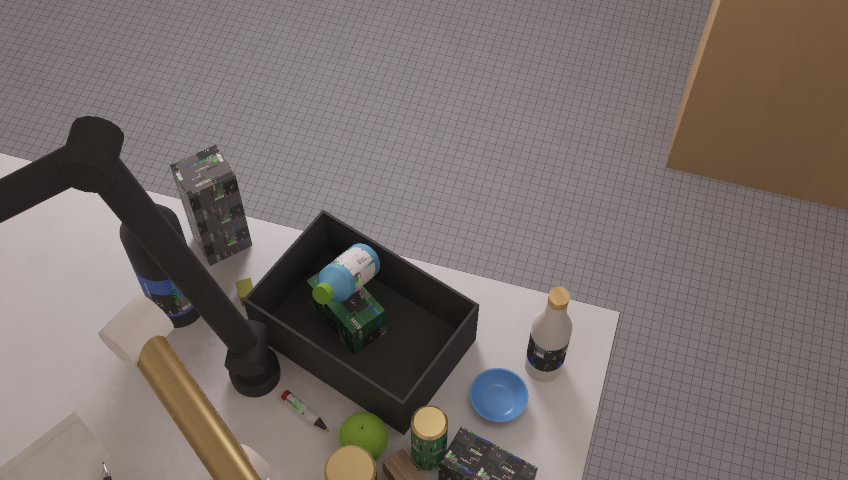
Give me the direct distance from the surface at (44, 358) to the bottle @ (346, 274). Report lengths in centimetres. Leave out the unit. 52
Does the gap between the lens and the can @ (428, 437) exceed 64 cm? yes
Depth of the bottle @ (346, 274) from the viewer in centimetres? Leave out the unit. 168
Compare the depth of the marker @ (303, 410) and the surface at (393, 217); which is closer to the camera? marker @ (303, 410)
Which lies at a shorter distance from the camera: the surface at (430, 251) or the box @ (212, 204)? box @ (212, 204)
